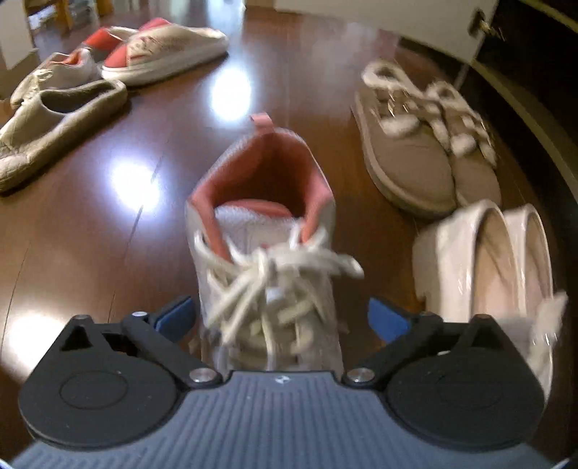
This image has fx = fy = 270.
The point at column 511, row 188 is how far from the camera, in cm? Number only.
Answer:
35.0
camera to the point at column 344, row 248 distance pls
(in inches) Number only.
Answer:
9.8
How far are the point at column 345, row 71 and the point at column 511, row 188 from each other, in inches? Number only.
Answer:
15.2
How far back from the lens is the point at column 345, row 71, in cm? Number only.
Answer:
46.1
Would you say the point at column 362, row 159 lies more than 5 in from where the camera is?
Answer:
yep
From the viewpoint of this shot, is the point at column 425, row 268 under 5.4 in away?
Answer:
nope
